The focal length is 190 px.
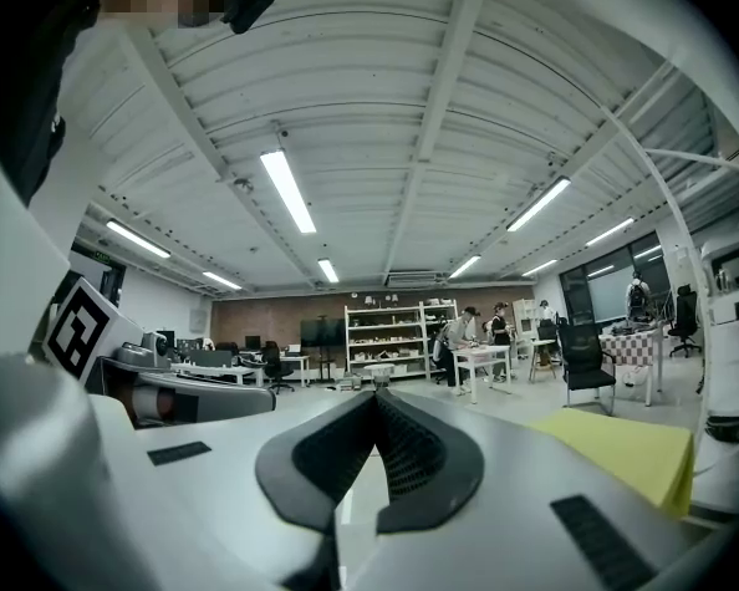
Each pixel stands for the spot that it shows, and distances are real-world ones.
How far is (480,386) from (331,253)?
3.928 meters

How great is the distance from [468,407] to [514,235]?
11.089 ft

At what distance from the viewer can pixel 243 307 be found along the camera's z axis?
5028 millimetres

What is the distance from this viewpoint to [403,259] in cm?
426.8

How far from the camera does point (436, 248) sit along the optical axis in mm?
3787

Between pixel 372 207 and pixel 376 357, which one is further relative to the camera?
pixel 376 357

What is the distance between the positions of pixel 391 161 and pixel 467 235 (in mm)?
2294

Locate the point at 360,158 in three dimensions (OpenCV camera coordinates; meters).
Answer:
(-0.107, -1.414, 1.701)

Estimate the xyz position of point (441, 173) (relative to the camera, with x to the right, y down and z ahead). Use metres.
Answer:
(0.825, -1.438, 1.899)

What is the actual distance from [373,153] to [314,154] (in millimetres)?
599

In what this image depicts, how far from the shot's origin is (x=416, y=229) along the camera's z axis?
3.098m

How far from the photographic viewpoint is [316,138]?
1431 mm

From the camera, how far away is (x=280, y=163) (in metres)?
1.233

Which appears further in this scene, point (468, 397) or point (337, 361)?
point (337, 361)

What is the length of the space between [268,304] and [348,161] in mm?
4615

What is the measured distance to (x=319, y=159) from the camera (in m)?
1.673

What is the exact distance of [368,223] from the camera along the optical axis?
2.839m

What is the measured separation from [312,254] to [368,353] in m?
2.706

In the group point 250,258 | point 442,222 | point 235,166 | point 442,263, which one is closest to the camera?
point 235,166

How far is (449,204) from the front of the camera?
245.2cm

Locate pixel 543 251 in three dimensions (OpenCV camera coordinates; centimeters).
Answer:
(434.4, -112.2, 361.7)

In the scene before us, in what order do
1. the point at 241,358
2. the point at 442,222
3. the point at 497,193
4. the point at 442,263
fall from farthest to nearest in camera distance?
1. the point at 442,263
2. the point at 442,222
3. the point at 241,358
4. the point at 497,193

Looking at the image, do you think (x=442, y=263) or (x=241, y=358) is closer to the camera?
(x=241, y=358)
